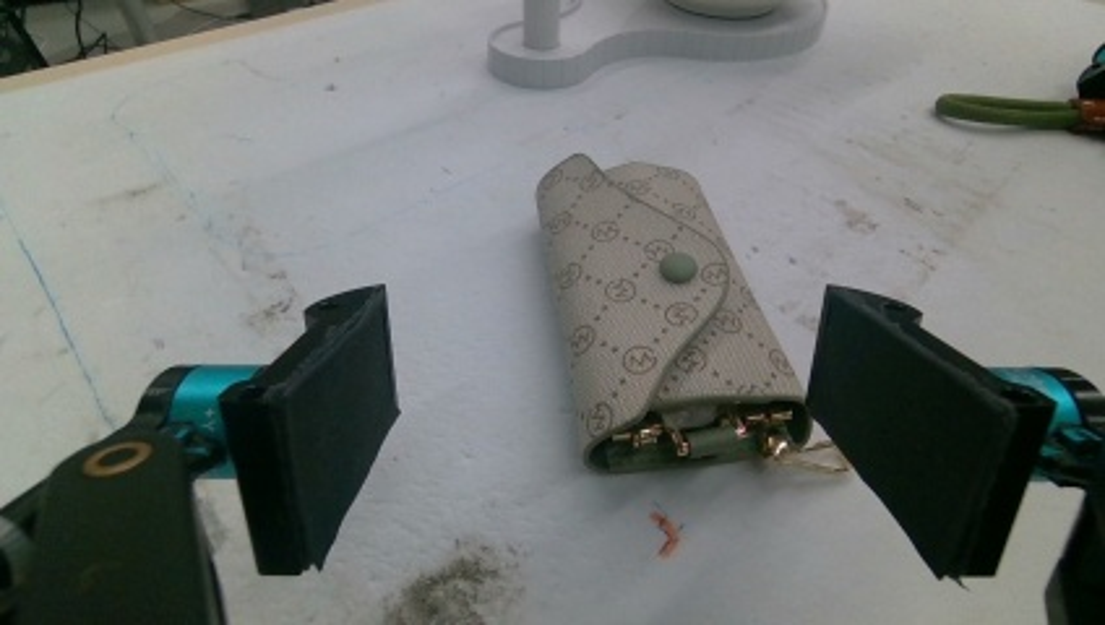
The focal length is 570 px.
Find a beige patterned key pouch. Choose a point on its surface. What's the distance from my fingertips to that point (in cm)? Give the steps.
Where the fingertips would meet: at (603, 344), depth ≈ 11.2 cm
Beige patterned key pouch: at (684, 384), depth ≈ 14.0 cm
Forward = object depth - fingertip depth = 14.0 - 11.2 = 2.8 cm
Right of the fingertips ≈ 2.3 cm
Down from the fingertips ≈ 1.1 cm
Straight-line distance = √(forward² + right² + down²) = √(2.8² + 2.3² + 1.1²) = 3.8 cm
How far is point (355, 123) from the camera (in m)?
0.270
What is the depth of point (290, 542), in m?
0.071
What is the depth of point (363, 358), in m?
0.090
